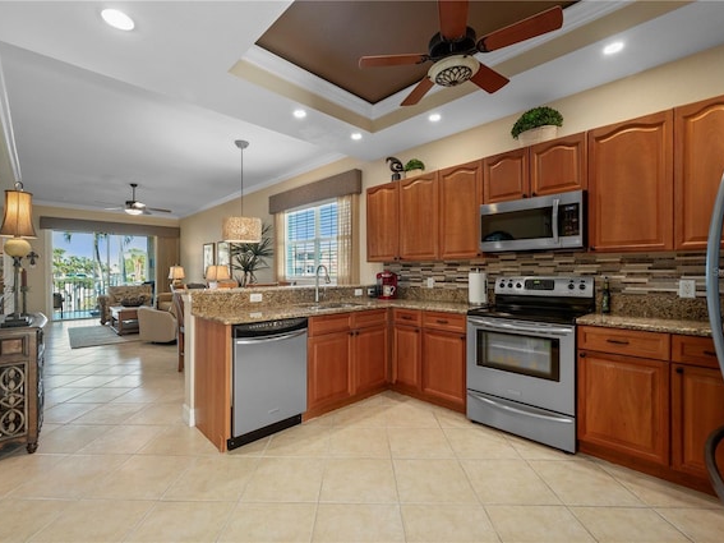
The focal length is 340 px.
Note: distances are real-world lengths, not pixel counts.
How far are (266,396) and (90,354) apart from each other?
13.8 feet

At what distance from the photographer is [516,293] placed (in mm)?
2978

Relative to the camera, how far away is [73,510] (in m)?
1.71

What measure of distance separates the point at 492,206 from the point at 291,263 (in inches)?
147

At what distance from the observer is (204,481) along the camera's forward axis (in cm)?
199

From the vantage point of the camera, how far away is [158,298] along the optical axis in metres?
6.99

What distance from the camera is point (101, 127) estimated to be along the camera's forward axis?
3.84m

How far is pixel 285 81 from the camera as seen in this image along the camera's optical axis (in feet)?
9.17

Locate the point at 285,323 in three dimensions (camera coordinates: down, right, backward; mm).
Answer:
(395, -581, -2570)

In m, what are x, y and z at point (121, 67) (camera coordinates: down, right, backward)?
(-1.41, -1.66, -2.32)

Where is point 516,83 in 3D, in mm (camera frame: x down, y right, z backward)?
(-1427, 1170, -2669)

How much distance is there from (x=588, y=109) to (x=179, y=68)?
3.08m

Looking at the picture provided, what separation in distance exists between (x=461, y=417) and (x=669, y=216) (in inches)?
79.7

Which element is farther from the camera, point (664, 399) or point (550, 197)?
point (550, 197)

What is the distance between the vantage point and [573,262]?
2.82 metres

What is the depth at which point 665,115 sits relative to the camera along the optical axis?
2.19 meters

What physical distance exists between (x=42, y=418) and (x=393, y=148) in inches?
161

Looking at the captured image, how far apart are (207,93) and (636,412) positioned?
3711mm

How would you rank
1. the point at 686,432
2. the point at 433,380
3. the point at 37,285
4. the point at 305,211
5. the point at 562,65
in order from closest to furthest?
the point at 686,432 < the point at 562,65 < the point at 433,380 < the point at 305,211 < the point at 37,285

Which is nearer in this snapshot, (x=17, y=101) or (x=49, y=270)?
(x=17, y=101)

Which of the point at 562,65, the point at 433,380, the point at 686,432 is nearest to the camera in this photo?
the point at 686,432

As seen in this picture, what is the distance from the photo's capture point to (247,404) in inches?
93.6

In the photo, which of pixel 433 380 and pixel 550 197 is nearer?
pixel 550 197
